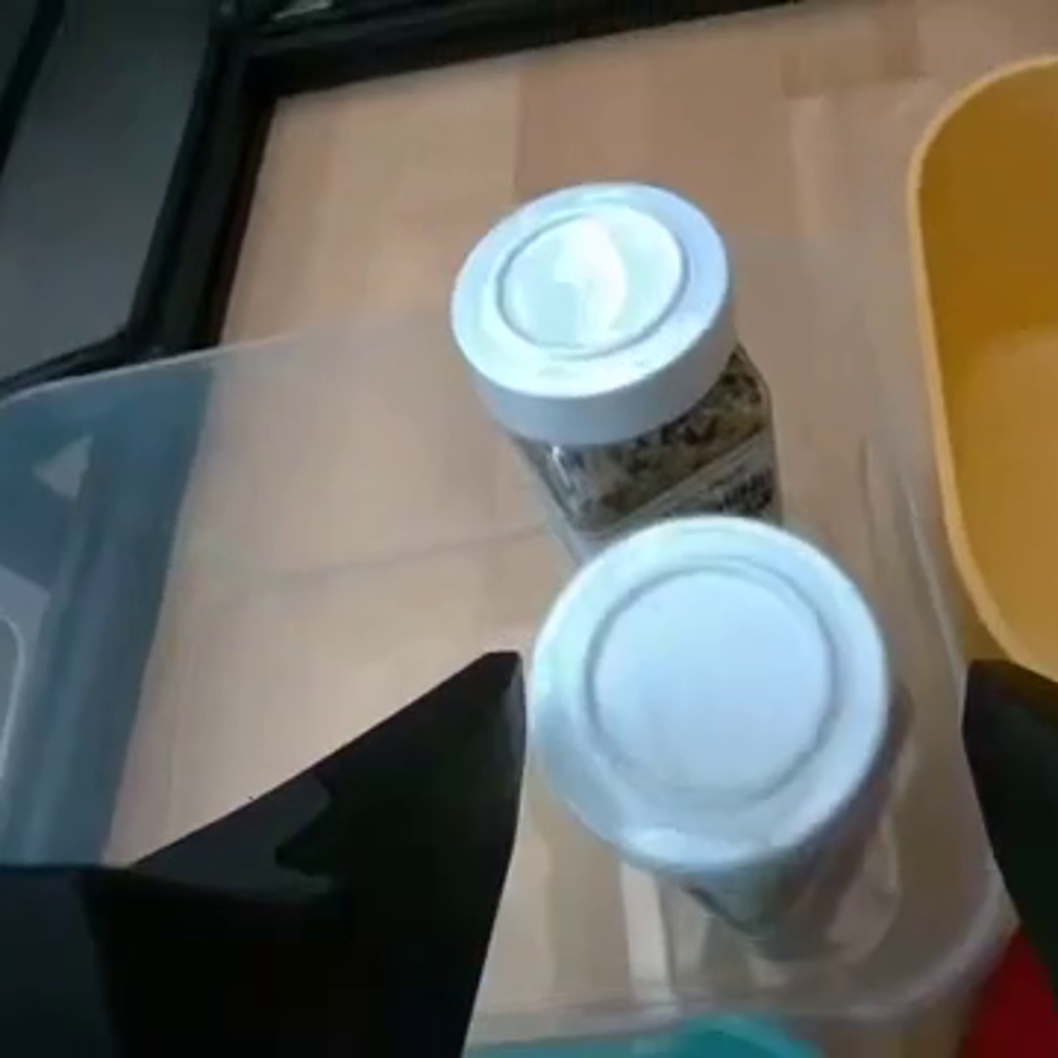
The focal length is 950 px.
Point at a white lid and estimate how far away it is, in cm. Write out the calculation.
Pixel: (592, 292)
Opposite edges: (453, 324), (729, 304)
Size in pixels = sqrt((729 - 453)^2 + (324 - 304)^2) = 277 px
Actual size: about 4.5 cm
Distance = focal length * actual size / size in pixels = 950 * 4.5 / 277 = 15.4 cm
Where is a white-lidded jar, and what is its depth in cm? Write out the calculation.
Pixel: (624, 395)
Opposite edges: (487, 407), (736, 335)
Size in pixels = sqrt((736 - 487)^2 + (407 - 335)^2) = 259 px
Actual size: about 4.2 cm
Distance = focal length * actual size / size in pixels = 950 * 4.2 / 259 = 15.4 cm
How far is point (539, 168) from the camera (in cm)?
33.5
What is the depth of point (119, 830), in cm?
24.9
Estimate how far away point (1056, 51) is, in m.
0.312
